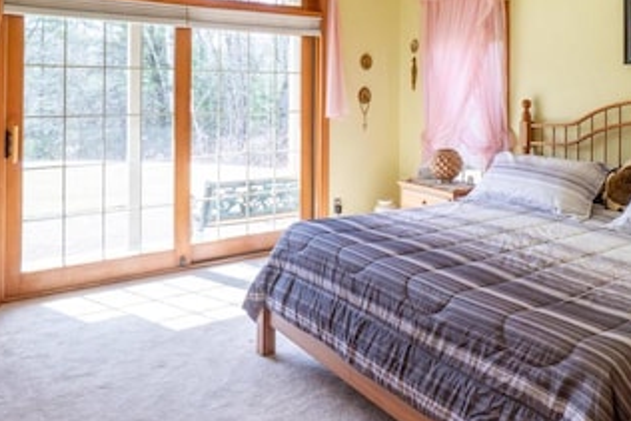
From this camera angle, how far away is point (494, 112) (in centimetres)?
408

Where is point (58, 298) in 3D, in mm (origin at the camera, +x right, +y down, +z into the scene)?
(-1594, 534, 4140)

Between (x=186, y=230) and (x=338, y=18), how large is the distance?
2.04 meters

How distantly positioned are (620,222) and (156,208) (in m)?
3.11

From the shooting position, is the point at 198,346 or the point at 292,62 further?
the point at 292,62

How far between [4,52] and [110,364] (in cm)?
205

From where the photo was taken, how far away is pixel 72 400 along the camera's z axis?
2824 mm

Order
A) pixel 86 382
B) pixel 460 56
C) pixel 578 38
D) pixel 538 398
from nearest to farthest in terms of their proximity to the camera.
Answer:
pixel 538 398
pixel 86 382
pixel 578 38
pixel 460 56

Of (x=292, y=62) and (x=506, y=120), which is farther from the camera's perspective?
(x=292, y=62)

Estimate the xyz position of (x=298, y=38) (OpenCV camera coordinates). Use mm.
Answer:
(-121, -1413, 4786)

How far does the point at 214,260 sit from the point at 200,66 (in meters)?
1.46

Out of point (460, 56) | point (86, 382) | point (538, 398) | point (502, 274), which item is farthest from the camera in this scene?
point (460, 56)

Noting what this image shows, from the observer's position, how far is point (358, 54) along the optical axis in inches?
194

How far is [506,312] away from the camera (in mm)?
1822

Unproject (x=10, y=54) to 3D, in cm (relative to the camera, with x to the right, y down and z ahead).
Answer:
(-184, -98, 387)

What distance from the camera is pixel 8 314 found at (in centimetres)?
388

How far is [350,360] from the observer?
2.36m

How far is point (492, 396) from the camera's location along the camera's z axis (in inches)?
67.7

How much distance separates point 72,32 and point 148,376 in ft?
7.65

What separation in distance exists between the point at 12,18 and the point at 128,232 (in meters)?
1.55

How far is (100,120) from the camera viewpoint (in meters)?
4.20

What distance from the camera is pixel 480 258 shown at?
235cm

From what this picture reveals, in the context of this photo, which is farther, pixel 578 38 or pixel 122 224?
pixel 122 224
